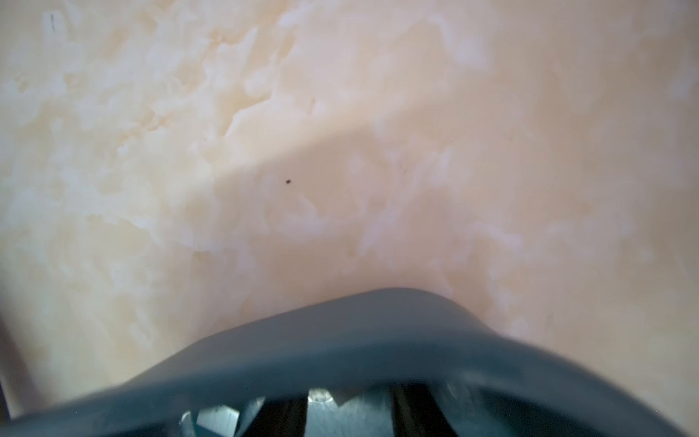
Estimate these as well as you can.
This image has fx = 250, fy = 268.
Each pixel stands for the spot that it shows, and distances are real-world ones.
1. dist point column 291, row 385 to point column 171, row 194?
0.094 m
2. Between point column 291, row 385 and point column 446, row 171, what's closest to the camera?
point column 291, row 385
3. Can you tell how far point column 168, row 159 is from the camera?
0.111 m
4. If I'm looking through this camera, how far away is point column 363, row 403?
0.101 m
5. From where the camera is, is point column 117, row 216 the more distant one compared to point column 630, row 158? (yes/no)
yes
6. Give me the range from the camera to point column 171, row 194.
0.112 m
